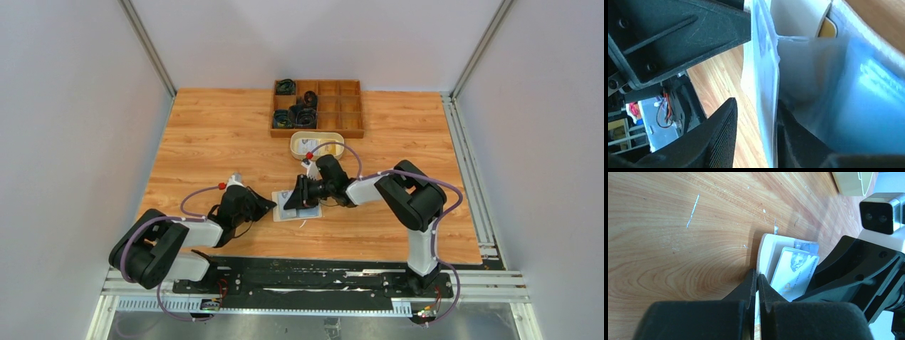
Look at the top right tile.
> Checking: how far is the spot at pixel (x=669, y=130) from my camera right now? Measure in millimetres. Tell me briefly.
Close to 472 millimeters.
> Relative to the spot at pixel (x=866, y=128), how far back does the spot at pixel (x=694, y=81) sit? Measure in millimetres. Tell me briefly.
By about 227 millimeters.
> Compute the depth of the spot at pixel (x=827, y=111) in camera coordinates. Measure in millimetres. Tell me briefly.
Approximately 119 millimeters.
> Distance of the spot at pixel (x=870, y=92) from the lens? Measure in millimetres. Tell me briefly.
I'd say 96 millimeters.
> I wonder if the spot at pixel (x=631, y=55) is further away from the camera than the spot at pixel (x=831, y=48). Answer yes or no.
yes
